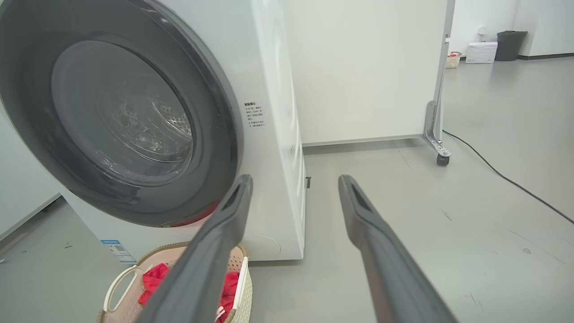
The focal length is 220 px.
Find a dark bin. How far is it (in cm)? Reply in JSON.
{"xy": [509, 44], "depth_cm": 204.6}
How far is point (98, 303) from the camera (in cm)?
59.1
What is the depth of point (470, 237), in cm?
60.4
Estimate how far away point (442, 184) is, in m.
0.808
